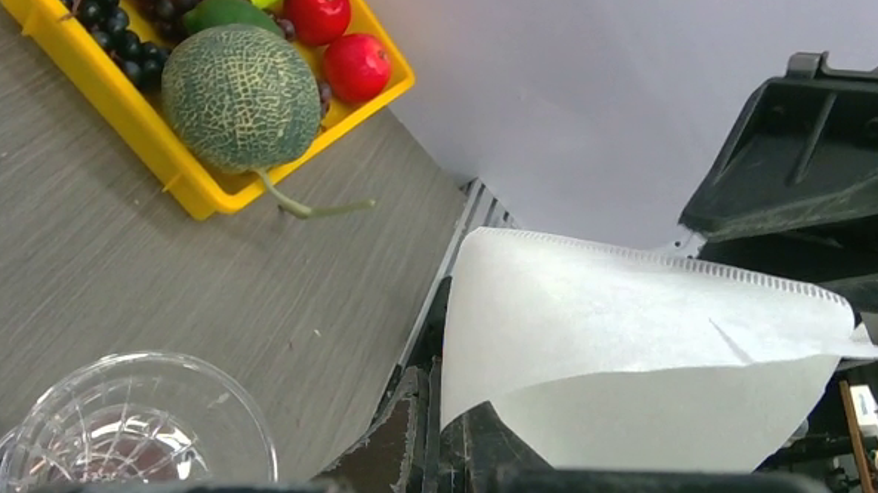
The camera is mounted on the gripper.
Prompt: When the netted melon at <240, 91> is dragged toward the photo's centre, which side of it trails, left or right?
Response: left

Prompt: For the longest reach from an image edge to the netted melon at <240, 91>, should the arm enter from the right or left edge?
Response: right

